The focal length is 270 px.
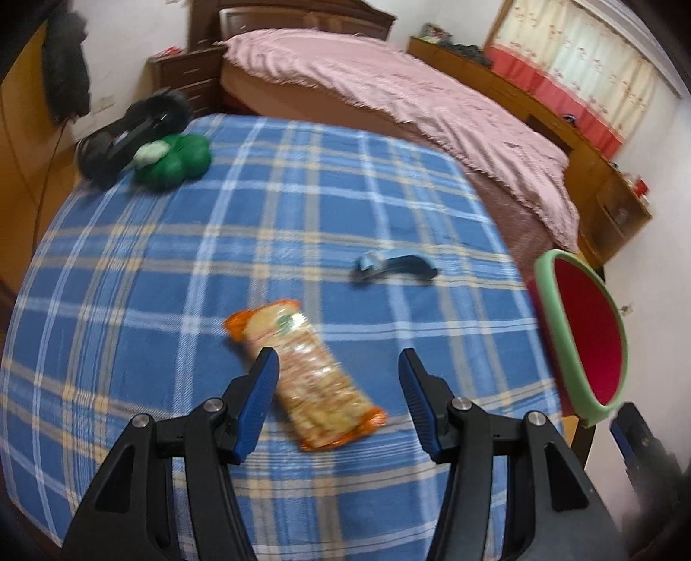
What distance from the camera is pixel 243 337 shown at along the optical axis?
0.492 ft

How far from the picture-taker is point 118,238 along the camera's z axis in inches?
6.93

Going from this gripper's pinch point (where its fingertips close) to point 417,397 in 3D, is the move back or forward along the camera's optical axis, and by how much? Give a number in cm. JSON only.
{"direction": "back", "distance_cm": 4.3}

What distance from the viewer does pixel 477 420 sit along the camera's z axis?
6.6cm

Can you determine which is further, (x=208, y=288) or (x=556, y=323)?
(x=556, y=323)

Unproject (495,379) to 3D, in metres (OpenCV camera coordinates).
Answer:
(0.126, 0.078, 0.184)

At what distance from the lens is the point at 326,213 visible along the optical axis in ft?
0.80

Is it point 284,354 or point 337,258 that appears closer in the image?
point 284,354

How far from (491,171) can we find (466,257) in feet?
1.84

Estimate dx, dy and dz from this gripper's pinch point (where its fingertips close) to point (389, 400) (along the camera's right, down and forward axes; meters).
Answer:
(0.031, 0.041, 0.031)

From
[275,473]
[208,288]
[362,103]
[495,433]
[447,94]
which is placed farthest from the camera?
[447,94]

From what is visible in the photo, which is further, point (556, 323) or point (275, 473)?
point (556, 323)

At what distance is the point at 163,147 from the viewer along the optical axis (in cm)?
19.9

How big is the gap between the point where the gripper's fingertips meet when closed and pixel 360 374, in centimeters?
4.6

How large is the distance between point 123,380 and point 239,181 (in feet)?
0.70

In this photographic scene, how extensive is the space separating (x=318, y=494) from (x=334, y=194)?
0.844ft

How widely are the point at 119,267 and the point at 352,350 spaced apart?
0.20 meters

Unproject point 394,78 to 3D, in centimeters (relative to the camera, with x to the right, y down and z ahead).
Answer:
(25.9, -103.8, 101.4)

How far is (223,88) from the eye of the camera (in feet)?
3.88

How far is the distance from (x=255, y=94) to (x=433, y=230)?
1321 millimetres

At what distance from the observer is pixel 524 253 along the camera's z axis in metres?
0.64

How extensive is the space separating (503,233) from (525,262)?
0.377 feet

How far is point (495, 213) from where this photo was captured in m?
0.65

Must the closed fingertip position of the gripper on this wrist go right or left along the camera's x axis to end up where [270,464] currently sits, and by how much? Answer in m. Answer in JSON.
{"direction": "left", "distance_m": 0.042}

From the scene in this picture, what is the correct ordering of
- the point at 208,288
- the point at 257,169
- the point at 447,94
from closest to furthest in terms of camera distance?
the point at 208,288 → the point at 257,169 → the point at 447,94

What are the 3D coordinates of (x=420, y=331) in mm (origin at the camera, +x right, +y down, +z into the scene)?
(59, 35, 195)

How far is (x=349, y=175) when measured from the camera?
285 mm
